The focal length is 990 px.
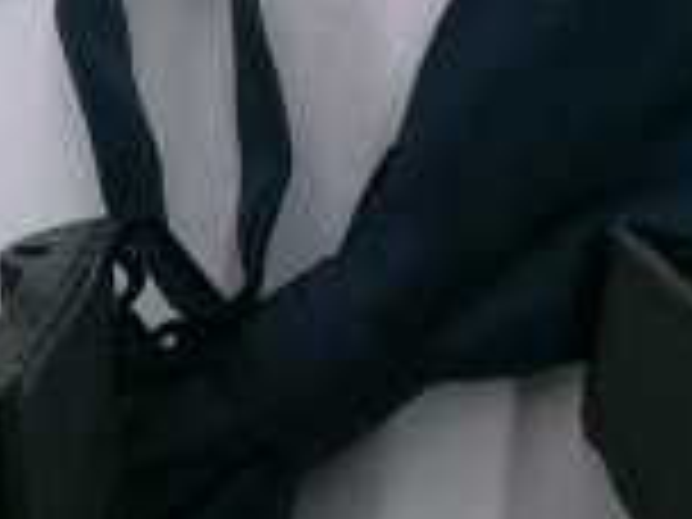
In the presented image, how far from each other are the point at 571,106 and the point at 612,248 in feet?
0.045

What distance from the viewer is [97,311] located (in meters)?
0.087

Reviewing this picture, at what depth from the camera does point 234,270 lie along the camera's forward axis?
11.1 cm

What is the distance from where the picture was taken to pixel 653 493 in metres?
0.086

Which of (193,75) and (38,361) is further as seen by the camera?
(193,75)

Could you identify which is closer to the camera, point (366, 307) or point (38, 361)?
point (38, 361)

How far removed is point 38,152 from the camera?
0.124 metres

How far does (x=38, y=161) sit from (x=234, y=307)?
0.041 m

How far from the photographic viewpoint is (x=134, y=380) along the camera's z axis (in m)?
0.096

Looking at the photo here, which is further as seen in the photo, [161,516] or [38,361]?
[161,516]

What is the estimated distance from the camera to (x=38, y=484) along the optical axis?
69 mm

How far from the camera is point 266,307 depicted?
0.097 m

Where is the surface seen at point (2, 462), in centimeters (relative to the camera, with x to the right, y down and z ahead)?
(-2.3, 1.4, 6.5)

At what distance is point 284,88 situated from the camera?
121 millimetres

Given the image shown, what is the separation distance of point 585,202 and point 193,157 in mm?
48

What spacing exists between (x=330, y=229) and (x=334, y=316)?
0.087 ft

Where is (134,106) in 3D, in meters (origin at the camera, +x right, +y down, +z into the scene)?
(-0.026, -0.018, 0.118)

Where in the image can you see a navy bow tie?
(566,93)
